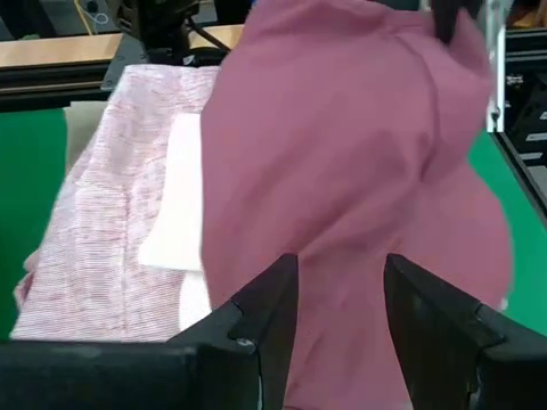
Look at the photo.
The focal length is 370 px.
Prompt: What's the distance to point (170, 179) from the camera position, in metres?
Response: 0.203

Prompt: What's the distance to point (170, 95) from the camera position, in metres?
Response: 0.264

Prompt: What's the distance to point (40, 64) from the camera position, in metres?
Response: 0.529

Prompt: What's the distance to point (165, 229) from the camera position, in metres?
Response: 0.184

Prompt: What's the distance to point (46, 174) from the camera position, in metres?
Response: 0.406

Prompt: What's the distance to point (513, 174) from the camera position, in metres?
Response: 0.363

